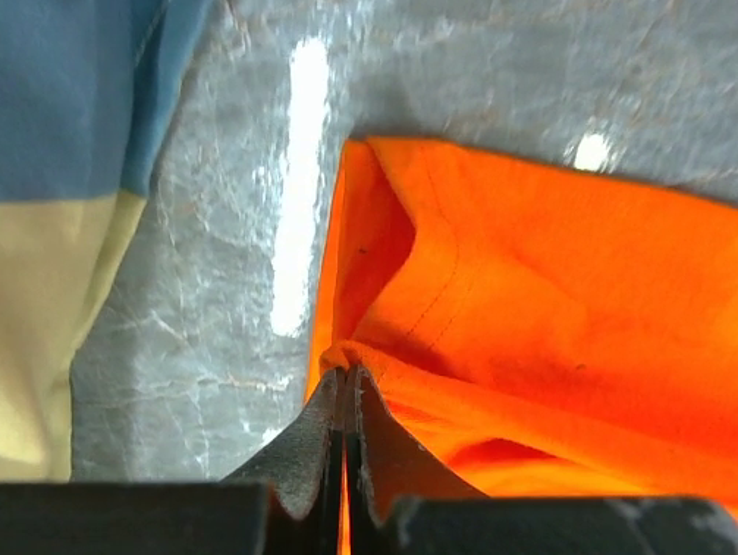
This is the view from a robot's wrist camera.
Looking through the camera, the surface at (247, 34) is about 165 mm away.
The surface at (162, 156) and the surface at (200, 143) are 13 mm apart.
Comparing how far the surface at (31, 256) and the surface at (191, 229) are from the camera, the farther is the surface at (191, 229).
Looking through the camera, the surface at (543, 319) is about 187 mm away.
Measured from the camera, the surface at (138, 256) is 193 mm away.
